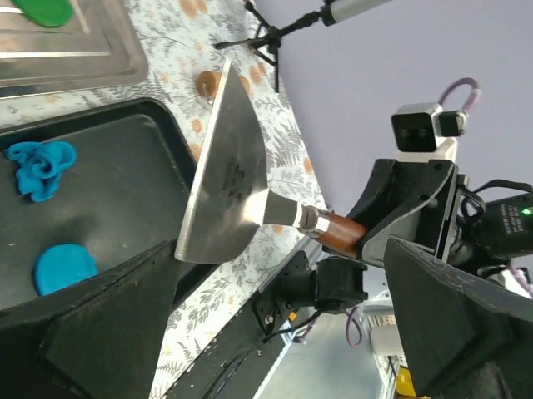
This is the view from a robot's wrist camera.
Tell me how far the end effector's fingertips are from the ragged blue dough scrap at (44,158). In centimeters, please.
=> Something like 29.0 cm.
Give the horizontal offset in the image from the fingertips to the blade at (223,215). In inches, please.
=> From here, 1.0 in to the left.
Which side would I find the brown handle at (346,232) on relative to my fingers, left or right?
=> right
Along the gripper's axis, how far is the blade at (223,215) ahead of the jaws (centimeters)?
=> About 1.6 cm.
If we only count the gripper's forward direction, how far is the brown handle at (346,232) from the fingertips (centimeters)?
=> 6.0 cm more.
